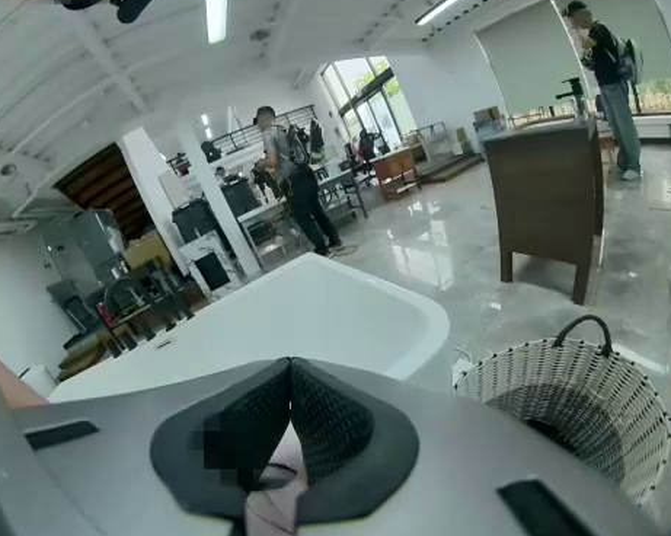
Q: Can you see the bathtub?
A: Yes
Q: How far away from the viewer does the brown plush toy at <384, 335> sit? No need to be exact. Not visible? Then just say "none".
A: none
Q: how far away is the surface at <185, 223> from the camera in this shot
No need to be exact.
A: About 267 centimeters
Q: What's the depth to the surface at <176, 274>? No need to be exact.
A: About 283 centimeters
